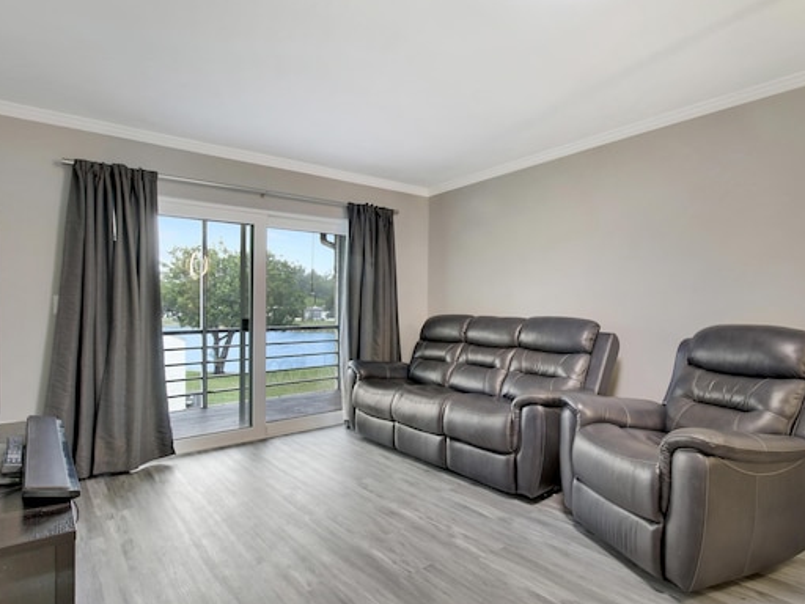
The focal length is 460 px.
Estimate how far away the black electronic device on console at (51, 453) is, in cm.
149.2
